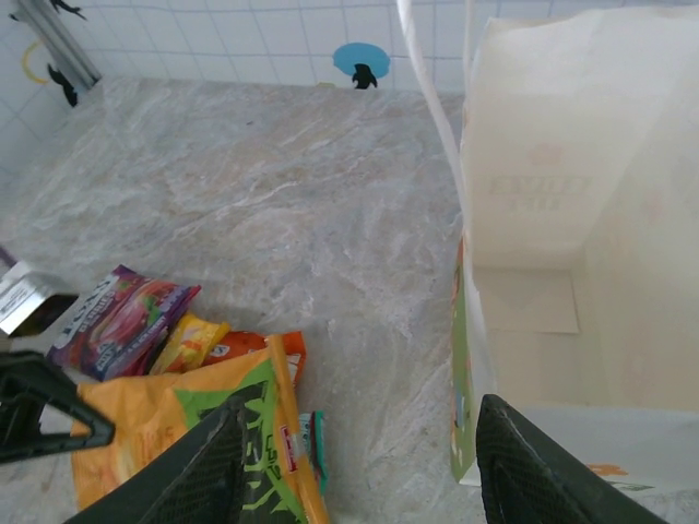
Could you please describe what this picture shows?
A robot gripper's view of a marbled surface with several colourful packets on the left, a paper bag on the right and a tiled backdrop with dark animal figures behind.
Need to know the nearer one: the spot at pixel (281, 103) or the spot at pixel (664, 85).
the spot at pixel (664, 85)
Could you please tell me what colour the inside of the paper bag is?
Off-white
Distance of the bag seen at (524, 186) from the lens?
34.4 cm
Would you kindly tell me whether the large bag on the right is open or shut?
It is open.
